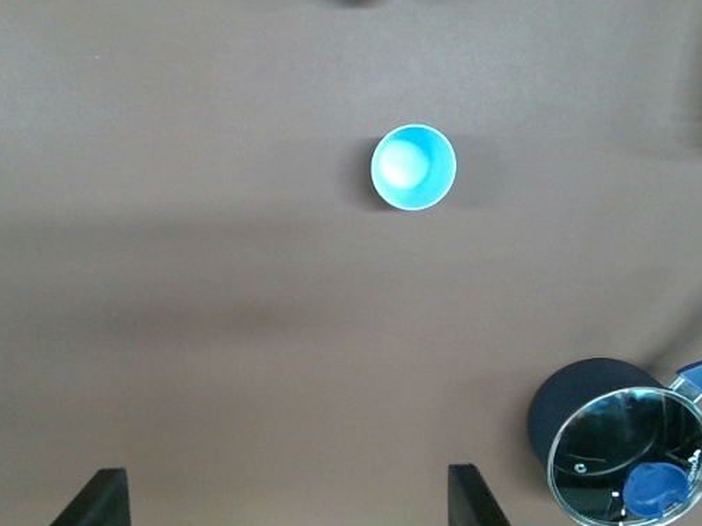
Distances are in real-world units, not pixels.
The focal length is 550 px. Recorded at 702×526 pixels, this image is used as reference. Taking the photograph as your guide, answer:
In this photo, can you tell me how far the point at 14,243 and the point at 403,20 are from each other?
47.9cm

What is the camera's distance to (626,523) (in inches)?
22.23

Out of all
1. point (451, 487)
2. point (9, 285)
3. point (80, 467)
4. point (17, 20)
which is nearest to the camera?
point (451, 487)

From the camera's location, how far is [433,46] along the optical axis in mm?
546

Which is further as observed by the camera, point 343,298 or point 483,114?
point 343,298

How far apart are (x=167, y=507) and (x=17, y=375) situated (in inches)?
9.56

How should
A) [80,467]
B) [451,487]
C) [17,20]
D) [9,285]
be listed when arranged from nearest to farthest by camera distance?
[451,487], [17,20], [9,285], [80,467]

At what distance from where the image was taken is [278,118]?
0.560 meters

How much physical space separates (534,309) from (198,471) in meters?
0.440

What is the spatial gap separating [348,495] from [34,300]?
0.436 metres

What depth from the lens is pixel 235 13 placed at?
53.6 centimetres

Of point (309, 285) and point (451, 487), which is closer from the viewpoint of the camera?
point (451, 487)

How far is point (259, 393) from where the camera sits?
62.5 centimetres

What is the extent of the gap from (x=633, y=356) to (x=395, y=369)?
26.9cm

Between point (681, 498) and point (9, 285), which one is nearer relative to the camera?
point (681, 498)

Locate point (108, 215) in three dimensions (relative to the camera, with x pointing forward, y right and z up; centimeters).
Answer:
(57.9, -26.3, 5.2)

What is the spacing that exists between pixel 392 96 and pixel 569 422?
0.370m

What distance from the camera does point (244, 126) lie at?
56.1 centimetres

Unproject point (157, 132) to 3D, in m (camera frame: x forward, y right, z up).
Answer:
(0.560, -0.202, 0.136)

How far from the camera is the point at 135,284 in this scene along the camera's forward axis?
596 millimetres

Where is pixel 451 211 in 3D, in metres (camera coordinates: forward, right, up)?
(0.583, 0.106, 0.055)

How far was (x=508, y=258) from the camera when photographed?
59.4 cm

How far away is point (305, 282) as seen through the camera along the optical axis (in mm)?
597
